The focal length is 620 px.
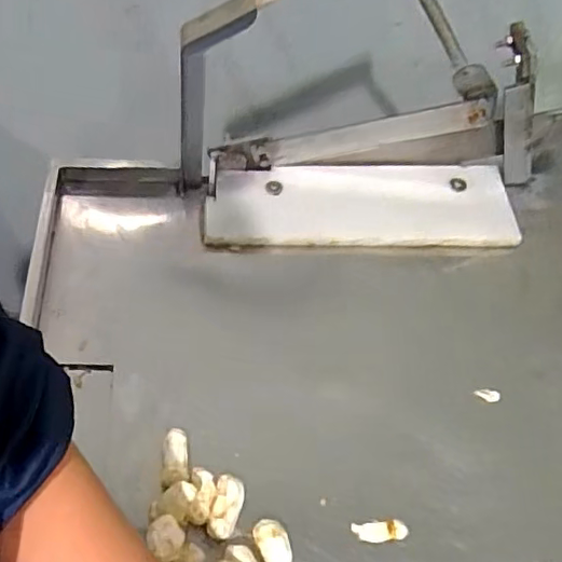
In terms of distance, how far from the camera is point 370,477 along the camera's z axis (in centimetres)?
53.2

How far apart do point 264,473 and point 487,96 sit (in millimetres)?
406

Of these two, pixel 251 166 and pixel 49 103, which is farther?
pixel 49 103

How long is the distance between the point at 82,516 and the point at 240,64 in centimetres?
60.3

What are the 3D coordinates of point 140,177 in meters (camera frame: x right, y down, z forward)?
(-0.155, -0.113, 0.655)

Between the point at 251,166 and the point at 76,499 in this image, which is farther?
the point at 251,166

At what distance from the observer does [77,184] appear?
649mm

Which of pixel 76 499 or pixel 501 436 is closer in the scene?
pixel 76 499

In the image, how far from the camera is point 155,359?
55.1 cm

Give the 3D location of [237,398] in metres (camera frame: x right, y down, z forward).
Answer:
(-0.041, 0.104, 0.549)

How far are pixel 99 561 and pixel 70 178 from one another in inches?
17.31

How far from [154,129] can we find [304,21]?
27.0 centimetres

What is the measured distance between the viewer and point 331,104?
0.881 meters

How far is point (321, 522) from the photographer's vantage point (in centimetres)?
50.6

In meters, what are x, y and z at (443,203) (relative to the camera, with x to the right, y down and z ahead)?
(0.160, -0.080, 0.672)

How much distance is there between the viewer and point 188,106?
0.582 metres

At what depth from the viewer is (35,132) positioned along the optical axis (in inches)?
34.47

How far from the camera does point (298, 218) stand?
63.1 cm

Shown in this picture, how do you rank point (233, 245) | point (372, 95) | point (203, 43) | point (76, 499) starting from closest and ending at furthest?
point (76, 499)
point (203, 43)
point (233, 245)
point (372, 95)

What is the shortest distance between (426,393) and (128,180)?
36.7 cm

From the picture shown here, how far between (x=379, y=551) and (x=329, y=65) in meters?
0.583

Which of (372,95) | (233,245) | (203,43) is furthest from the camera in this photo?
(372,95)

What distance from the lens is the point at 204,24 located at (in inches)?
19.75
